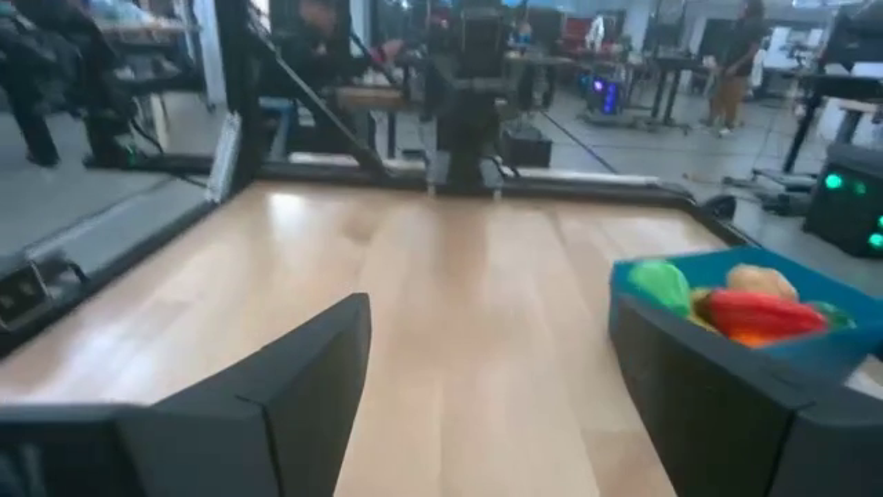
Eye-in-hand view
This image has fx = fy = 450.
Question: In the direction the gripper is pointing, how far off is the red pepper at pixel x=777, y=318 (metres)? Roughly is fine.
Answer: 0.20 metres

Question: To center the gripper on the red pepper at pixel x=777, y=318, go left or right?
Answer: right

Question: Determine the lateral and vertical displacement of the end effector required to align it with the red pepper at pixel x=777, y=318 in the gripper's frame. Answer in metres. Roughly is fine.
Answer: 0.25 metres to the right / 0.11 metres down

